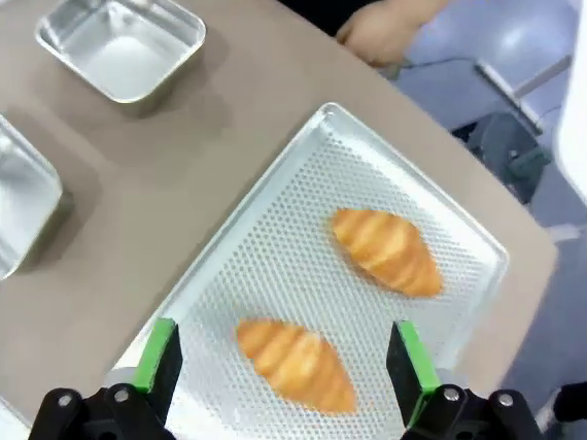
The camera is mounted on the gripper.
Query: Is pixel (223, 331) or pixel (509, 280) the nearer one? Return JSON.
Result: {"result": "pixel (223, 331)"}
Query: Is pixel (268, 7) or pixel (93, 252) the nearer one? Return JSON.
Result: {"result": "pixel (93, 252)"}
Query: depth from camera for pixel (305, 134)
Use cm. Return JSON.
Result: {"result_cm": 40.3}
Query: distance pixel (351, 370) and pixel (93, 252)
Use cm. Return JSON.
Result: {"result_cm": 30.1}
